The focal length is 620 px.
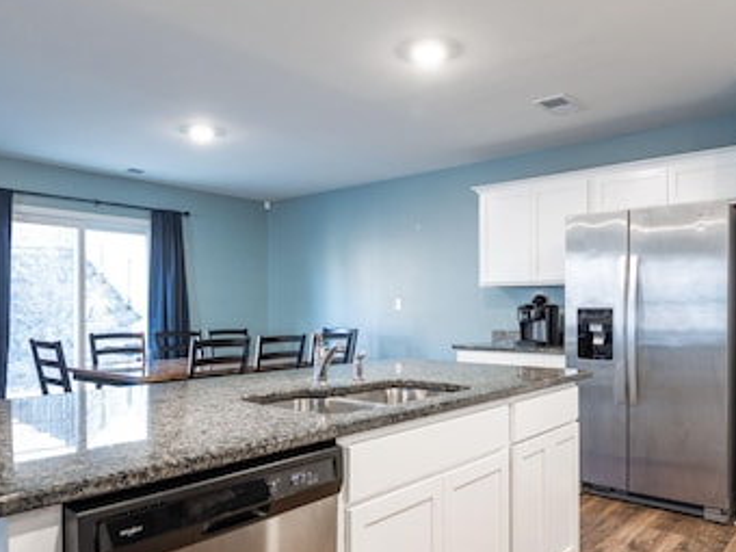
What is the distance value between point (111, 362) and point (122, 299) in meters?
0.66

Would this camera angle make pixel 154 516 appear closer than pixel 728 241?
Yes

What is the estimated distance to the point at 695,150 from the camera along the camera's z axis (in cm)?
427

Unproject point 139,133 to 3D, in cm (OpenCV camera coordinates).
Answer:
(-161, -100, 444)

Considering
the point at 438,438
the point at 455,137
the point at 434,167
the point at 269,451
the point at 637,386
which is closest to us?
the point at 269,451

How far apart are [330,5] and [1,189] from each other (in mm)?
3755

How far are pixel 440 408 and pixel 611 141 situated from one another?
11.7 ft

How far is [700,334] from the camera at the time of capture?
3.45m

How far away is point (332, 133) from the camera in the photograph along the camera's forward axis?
14.8 feet

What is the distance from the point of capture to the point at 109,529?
1071 mm

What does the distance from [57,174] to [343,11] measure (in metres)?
3.85

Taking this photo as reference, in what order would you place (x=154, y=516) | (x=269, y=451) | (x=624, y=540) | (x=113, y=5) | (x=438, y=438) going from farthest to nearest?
(x=624, y=540)
(x=113, y=5)
(x=438, y=438)
(x=269, y=451)
(x=154, y=516)

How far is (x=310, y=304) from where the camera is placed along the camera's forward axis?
22.4 ft

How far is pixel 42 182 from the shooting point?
212 inches

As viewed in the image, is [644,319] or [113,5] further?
[644,319]

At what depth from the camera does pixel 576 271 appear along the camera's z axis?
3997 millimetres

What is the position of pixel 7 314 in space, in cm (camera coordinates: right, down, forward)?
(-287, 32, 498)

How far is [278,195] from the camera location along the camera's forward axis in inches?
271

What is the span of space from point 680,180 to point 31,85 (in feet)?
12.8

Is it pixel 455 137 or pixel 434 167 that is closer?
pixel 455 137

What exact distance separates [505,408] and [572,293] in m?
2.02

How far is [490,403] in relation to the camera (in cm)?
213

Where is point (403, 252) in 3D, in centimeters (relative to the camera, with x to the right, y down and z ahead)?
(35, -22, 601)
